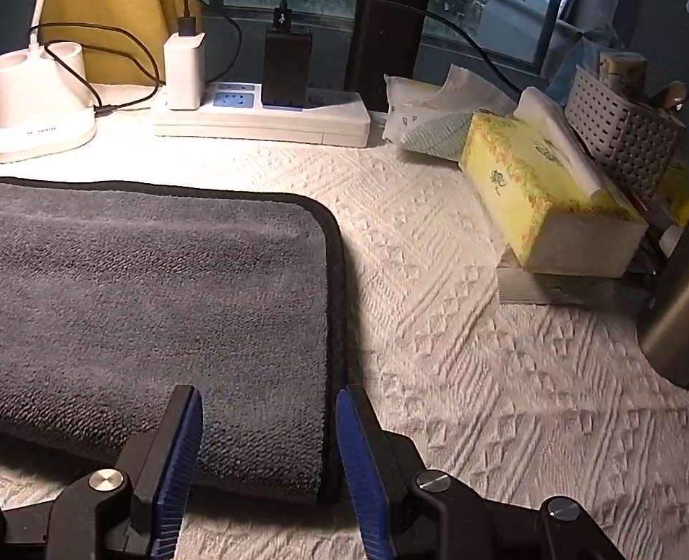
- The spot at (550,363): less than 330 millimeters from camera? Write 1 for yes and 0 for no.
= 1
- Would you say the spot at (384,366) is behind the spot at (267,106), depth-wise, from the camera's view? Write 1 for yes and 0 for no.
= 0
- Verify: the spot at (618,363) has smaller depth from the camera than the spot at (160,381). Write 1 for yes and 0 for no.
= 0
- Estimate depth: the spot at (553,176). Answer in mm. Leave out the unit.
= 249
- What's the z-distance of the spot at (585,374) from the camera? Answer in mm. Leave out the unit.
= 241
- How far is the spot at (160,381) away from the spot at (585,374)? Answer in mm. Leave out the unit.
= 236
